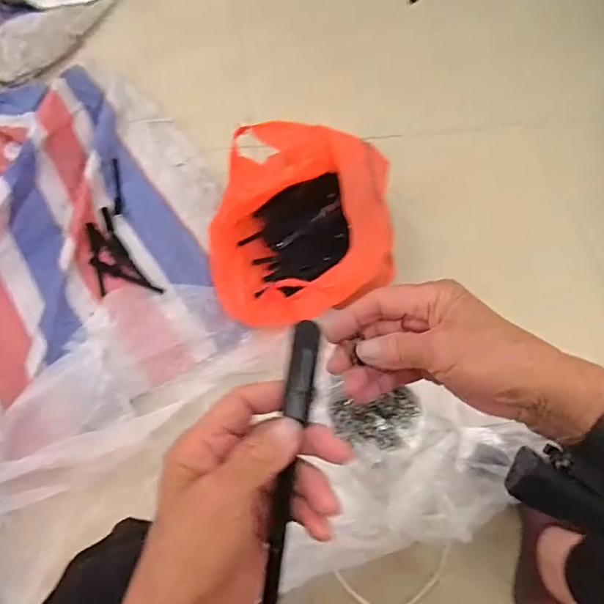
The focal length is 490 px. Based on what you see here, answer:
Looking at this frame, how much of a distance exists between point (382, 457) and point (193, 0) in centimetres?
120.3

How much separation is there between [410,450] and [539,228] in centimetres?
56.4

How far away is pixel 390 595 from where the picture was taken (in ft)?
2.290

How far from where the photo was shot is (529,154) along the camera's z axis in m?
1.025

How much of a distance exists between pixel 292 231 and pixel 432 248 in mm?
402

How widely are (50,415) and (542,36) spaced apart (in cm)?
121.0

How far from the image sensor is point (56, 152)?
889mm

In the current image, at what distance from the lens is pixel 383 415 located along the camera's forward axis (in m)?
0.772

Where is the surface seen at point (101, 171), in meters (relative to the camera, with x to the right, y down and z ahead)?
(-0.376, -0.244, 0.912)

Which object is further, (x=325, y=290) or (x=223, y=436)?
(x=325, y=290)

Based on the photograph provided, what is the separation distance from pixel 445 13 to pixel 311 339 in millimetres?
1222

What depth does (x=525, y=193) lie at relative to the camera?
1.016 m

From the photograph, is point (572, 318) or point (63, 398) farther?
point (572, 318)

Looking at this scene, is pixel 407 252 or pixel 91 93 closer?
pixel 91 93

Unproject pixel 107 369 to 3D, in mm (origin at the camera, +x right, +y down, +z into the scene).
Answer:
(-292, 102, 730)

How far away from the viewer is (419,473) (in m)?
0.707

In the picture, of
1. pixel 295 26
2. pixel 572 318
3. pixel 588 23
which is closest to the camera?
pixel 572 318

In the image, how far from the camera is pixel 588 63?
1020mm

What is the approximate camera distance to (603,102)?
40.21 inches

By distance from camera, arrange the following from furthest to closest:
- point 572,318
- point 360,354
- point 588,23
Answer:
point 588,23 > point 572,318 > point 360,354

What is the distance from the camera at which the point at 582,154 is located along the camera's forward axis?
99.6cm

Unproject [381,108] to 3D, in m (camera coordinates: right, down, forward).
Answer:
(0.189, -0.459, 1.156)

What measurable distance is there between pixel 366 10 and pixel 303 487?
130.6 centimetres
